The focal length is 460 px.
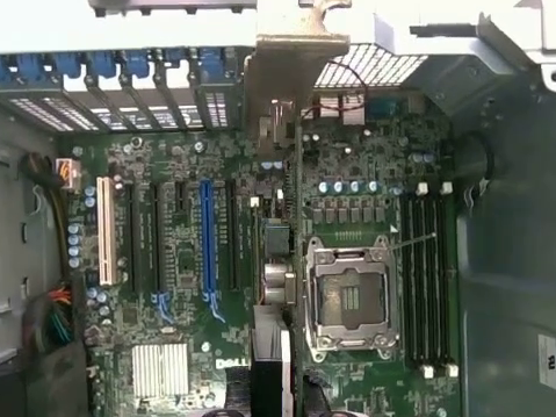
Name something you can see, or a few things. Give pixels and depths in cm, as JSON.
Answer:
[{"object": "CPU socket", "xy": [352, 300], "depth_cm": 37.7}]

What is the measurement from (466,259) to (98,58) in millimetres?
311

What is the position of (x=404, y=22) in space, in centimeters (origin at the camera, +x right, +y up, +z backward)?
(6.8, 10.0, -25.8)

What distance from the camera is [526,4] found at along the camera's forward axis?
26.2 centimetres

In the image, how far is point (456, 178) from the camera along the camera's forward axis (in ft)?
1.27

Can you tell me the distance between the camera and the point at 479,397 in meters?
0.35

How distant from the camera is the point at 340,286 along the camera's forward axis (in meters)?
0.38

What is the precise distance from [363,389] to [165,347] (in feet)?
0.55

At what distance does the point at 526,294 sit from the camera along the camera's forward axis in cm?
28.9

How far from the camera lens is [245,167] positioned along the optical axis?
0.38 meters

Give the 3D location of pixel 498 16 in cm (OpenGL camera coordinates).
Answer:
(11.5, 10.0, -25.1)

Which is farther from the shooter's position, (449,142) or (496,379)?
(449,142)

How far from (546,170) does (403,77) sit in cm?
11.8

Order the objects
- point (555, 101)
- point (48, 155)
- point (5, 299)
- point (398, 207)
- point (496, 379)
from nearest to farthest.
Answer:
point (555, 101)
point (5, 299)
point (496, 379)
point (48, 155)
point (398, 207)

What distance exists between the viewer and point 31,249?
318 millimetres

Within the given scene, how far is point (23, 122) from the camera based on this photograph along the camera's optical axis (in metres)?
0.32

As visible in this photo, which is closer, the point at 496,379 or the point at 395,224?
the point at 496,379

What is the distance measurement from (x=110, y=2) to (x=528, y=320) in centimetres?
40.6
